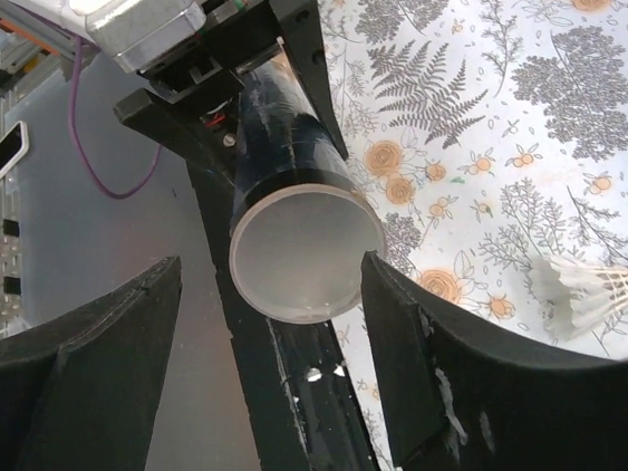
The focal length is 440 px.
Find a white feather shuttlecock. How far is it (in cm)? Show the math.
Pixel: (595, 292)
Edges: (581, 261), (581, 334)
Span in the image = 334 - 261 = 73 px
Physical span ≈ 5.3 cm
Distance = focal length · physical span / span in the image = 440 · 5.3 / 73 = 31.9 cm
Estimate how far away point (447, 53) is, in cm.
46.0
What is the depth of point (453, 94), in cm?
44.6
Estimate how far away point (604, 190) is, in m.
0.362
